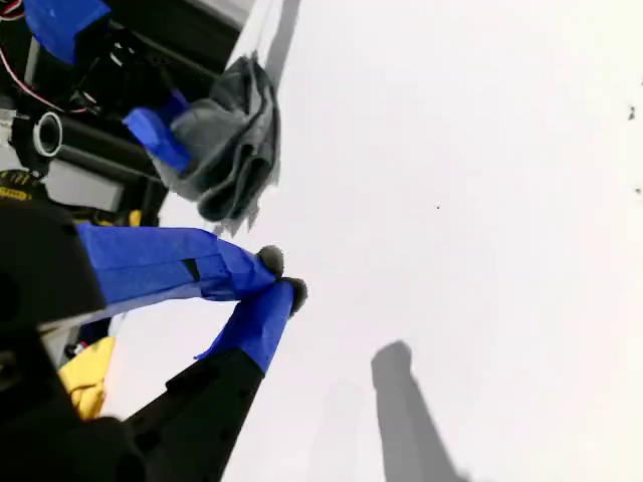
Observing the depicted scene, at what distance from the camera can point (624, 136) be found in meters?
0.103

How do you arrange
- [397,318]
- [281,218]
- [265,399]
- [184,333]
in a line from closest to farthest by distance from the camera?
1. [397,318]
2. [265,399]
3. [281,218]
4. [184,333]

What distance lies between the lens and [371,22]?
0.244 m

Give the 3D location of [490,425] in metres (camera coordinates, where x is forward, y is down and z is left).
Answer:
(0.110, 0.045, -0.040)

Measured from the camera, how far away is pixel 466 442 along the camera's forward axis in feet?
0.377

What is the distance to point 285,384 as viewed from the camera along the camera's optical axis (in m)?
0.207

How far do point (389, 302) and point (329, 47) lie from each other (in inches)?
7.69

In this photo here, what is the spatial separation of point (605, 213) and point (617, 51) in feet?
0.139

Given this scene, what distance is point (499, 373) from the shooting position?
0.112 m

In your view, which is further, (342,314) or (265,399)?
(265,399)

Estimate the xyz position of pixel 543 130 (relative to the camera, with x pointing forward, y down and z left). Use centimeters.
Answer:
(12.4, -3.0, -5.9)

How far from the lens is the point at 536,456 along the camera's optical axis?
9.9 centimetres

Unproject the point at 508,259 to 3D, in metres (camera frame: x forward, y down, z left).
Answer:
(0.120, 0.005, -0.048)

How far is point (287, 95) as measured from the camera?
336 mm

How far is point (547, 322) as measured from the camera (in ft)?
0.347

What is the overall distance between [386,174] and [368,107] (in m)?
0.048

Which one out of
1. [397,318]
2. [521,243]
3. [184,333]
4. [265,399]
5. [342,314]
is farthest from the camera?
[184,333]

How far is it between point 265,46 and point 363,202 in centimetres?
29.8

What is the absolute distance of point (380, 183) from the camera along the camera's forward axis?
0.615 ft

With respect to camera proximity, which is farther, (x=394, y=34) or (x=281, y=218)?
(x=281, y=218)

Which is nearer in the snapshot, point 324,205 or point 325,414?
point 325,414

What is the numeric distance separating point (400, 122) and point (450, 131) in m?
0.035

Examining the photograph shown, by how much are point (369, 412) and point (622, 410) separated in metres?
0.080
